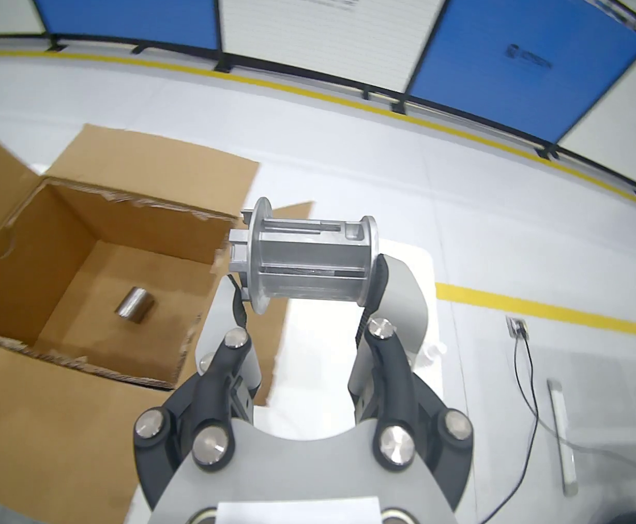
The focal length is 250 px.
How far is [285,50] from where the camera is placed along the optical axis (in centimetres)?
184.8

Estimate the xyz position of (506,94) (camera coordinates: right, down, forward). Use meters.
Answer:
(1.543, -1.371, 1.928)

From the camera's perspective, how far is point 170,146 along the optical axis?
390 mm

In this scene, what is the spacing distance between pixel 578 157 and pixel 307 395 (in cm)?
343.6

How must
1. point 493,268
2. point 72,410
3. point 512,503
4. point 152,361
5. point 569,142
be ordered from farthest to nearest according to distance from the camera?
point 569,142 → point 493,268 → point 512,503 → point 152,361 → point 72,410

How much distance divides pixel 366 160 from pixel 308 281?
175.8cm

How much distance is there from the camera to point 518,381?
1099mm

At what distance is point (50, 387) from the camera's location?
218mm

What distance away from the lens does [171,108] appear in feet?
5.22

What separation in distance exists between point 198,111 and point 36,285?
1.68m

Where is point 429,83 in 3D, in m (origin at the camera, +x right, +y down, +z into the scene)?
(0.896, -1.433, 1.948)

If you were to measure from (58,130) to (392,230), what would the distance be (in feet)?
6.67

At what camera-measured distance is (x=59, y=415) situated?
207 mm

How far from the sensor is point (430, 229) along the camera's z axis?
149.1 centimetres

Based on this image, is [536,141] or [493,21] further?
[536,141]

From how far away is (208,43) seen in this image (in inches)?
72.28

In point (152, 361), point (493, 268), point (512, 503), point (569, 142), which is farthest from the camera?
point (569, 142)

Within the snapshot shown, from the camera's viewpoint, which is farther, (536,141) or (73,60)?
(536,141)

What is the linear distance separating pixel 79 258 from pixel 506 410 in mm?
1505

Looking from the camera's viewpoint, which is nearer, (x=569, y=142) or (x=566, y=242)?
(x=566, y=242)

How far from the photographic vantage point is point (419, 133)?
2.00 meters

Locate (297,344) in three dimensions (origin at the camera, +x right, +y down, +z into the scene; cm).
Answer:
(-3.9, 14.9, 43.9)

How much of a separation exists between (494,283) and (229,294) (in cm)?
162.2
